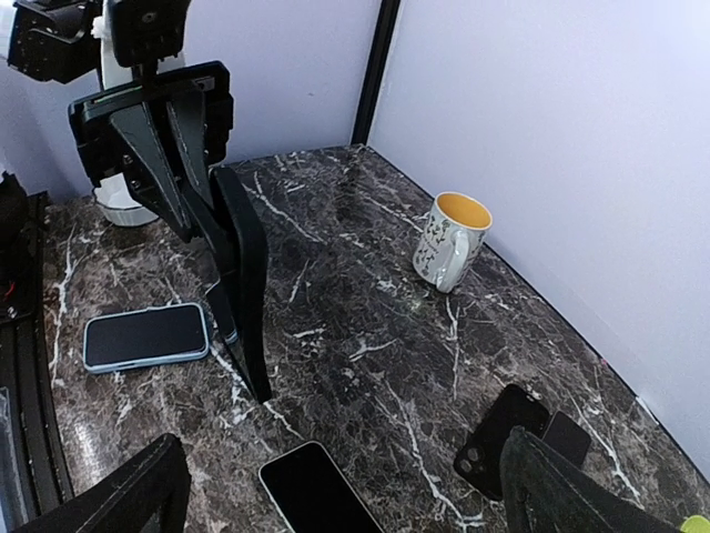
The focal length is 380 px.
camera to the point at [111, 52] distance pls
0.199m
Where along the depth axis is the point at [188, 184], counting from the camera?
0.174m
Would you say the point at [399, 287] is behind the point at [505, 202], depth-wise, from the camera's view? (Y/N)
N
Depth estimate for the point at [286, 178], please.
0.704m
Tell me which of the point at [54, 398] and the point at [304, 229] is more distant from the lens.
The point at [304, 229]
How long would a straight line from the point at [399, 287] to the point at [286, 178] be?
0.316m
